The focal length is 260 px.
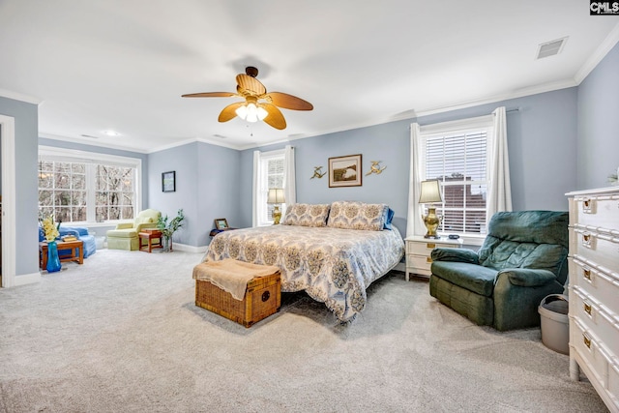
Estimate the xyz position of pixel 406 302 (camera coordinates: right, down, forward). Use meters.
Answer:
(1.09, 1.08, 2.93)

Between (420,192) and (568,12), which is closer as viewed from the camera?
(568,12)

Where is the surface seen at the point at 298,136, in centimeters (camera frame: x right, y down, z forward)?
(-23, -146, 545)

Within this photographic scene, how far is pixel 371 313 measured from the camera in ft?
8.61

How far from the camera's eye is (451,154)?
3.88 meters

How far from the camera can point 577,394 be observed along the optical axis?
4.96 feet

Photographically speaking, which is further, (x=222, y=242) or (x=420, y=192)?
(x=420, y=192)

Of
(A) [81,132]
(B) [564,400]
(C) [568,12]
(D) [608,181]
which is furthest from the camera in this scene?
(A) [81,132]

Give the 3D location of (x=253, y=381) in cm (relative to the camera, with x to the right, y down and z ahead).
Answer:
(-35, 109, 162)

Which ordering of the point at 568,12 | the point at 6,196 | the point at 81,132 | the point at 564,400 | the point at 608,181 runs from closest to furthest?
1. the point at 564,400
2. the point at 568,12
3. the point at 608,181
4. the point at 6,196
5. the point at 81,132

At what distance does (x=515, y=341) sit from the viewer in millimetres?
2076

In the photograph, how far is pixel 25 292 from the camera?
10.3 ft

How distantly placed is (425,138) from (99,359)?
14.8 feet

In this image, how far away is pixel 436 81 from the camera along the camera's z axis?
3.07m

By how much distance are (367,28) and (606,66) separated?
227cm

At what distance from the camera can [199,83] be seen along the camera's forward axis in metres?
3.09

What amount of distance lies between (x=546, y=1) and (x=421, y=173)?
2.37 m

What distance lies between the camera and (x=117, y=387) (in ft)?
5.10

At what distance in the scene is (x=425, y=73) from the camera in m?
2.87

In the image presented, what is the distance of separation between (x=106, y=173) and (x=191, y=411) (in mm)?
6975

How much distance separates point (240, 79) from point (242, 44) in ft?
0.95

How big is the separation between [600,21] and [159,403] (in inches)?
161

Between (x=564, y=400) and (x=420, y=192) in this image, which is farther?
(x=420, y=192)
